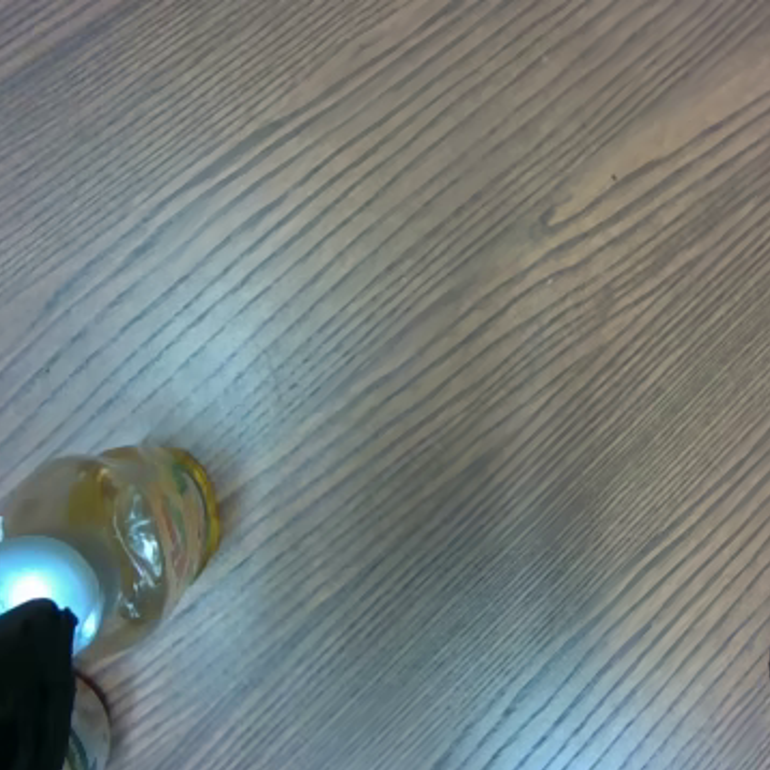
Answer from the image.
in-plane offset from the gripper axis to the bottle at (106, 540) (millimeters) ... left: 88 / down: 41
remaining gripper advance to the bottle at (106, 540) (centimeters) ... 8
